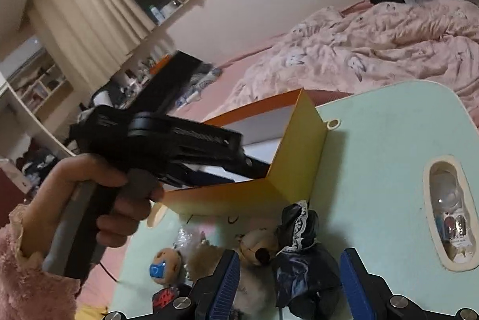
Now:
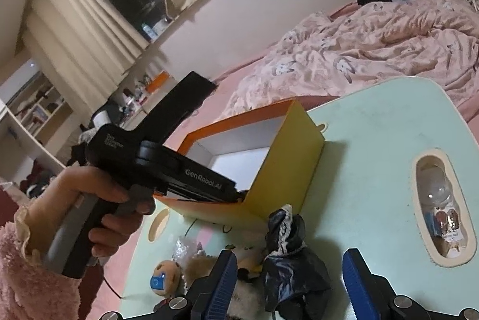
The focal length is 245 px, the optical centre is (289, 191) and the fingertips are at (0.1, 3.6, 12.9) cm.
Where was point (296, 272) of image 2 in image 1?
[310, 268]
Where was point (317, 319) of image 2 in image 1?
[328, 316]
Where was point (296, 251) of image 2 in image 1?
[309, 247]
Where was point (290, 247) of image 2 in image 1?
[305, 242]
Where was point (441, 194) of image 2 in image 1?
[451, 199]
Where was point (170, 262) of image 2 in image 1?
[171, 251]
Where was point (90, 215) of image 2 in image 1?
[89, 206]
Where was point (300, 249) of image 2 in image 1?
[313, 244]
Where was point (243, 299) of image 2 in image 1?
[250, 295]
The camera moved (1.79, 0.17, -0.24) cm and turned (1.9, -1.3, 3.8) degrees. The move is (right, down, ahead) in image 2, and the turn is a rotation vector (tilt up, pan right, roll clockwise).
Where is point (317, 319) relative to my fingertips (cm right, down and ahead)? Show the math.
Match in image 1: (328, 316)
Lens distortion: too large to triangulate
Depth by eye ≈ 16.5 cm
Right of the camera ≈ 2.1 cm
Down from the camera ≈ 9.6 cm
Offset = (right, down, depth) − fingertips = (2.1, 9.6, 16.5) − (0.1, 3.6, 12.9) = (2.0, 6.0, 3.6) cm
Between the fingers? no
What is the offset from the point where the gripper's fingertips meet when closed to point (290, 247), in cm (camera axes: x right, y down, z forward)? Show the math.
Match in image 1: (305, 242)
Lens distortion: small
With the camera's turn undone = (305, 242) rotated by (-1.9, 1.3, -3.8) degrees = (314, 249)
Shift in x = 314 − 290 = 24 px
Pixels from centre = 314 − 289 = 25 px
Depth = (focal length × move right − pixels from centre × move ahead) / shift = (245 × 1.79 − 25 × (-0.24)) / 24 = (438.55 − (-6)) / 24 = 444.55 / 24 = 18.5 cm
Right of the camera = (x − centre x) × depth / focal length = (290 − 289) × 18.5 / 245 = 0.1 cm
Down from the camera = (y − centre y) × depth / focal length = (247 − 191) × 18.5 / 245 = 4.2 cm
Offset = (right, down, depth) − fingertips = (0.1, 4.2, 18.5) − (0.1, 3.6, 12.9) = (0.0, 0.6, 5.6) cm
Between the fingers? no
